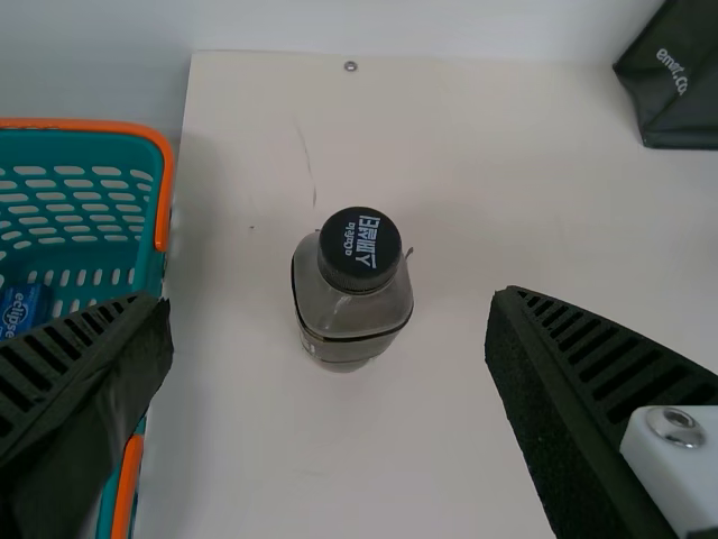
Q: Estimate how far from the lens the bottle at (351, 294) is. Measure in metres.
A: 0.209 m.
Q: For this image, is pixel (506, 109) less than 1 m away from the camera?
A: Yes.
Q: Estimate, in the real 3D scene, the distance from pixel (286, 78) to the bottle at (351, 294). Measure in metres.
A: 0.340 m.
Q: how much further back is pixel (420, 267) compared to pixel (365, 473)
Measure in metres.
A: 0.072 m.
Q: What's the z-distance of pixel (459, 240) from the camera? Measure in metres.
A: 0.403 m.
Q: Depth to pixel (574, 87), please. Measure in metres.
A: 0.500 m.
Q: Which one is more in the foreground, pixel (606, 311) or pixel (286, 78)?
A: Pixel (606, 311).
Q: Quick check: how far is pixel (420, 267) from pixel (459, 240)? Measure in metres.
A: 0.048 m.
